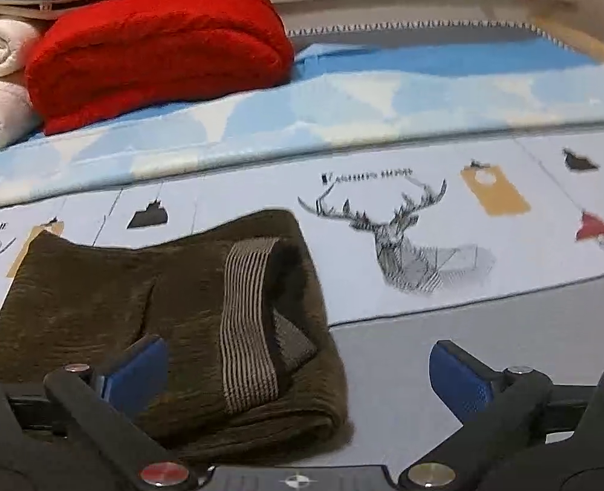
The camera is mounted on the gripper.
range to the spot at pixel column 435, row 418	31.1cm
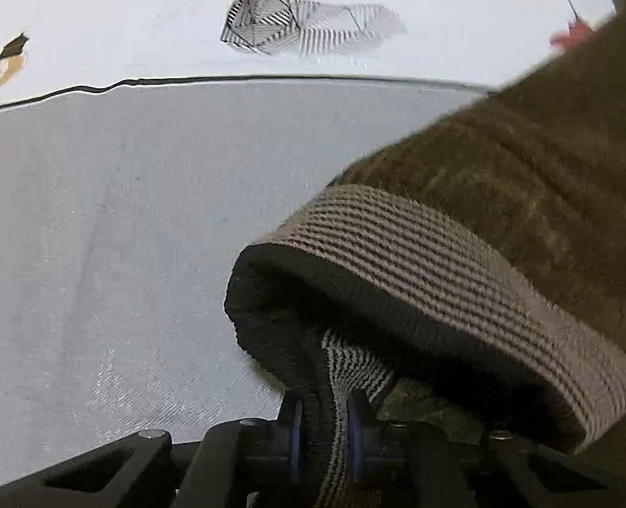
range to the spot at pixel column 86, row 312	20.9cm
